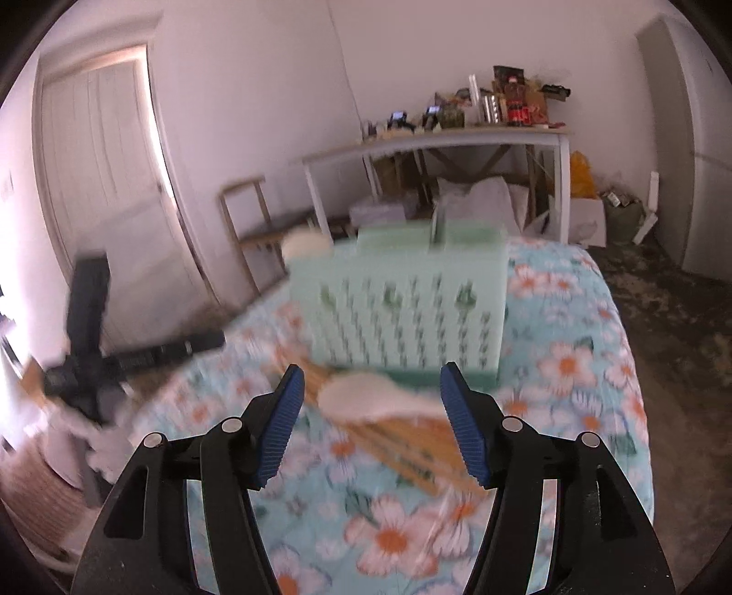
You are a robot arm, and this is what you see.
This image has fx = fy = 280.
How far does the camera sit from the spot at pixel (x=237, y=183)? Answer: 140 cm.
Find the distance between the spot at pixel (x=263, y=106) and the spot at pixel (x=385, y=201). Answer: 108 cm.
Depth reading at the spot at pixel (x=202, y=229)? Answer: 132 cm.
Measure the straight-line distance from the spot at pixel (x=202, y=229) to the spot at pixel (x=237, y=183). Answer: 34 cm.
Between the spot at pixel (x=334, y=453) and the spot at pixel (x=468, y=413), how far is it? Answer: 17 cm.
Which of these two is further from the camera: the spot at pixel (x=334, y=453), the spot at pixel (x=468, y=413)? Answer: The spot at pixel (x=334, y=453).
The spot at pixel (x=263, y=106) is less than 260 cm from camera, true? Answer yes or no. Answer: Yes.
